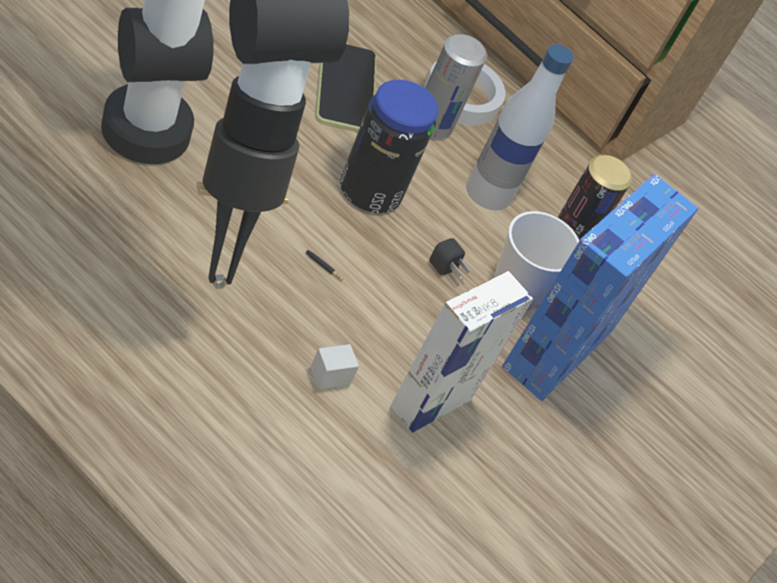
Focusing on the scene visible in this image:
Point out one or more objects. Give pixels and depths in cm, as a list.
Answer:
- cup (539, 247): 156.0 cm
- block (334, 367): 138.3 cm

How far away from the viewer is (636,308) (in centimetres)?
160.9

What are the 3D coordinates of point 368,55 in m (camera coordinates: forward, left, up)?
(1.735, 0.026, 0.302)

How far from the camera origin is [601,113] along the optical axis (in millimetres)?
1717

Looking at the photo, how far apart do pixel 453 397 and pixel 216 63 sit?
1.778 ft

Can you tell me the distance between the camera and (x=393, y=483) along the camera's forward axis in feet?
4.464

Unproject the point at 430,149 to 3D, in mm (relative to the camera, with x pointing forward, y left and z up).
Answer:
(1673, -52, 175)

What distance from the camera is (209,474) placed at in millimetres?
1306

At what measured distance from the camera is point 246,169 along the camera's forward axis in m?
1.229

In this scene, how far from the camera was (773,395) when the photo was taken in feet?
5.209

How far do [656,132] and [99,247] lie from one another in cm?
76.5

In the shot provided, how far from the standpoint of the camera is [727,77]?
11.323 ft

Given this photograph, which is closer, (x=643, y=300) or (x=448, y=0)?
(x=643, y=300)

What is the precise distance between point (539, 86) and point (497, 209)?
18.8 centimetres

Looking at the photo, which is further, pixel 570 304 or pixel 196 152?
pixel 196 152

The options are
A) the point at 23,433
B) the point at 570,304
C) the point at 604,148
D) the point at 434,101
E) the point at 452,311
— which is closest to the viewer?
the point at 452,311

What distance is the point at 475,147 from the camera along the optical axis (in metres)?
1.700

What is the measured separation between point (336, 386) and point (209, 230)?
9.19 inches
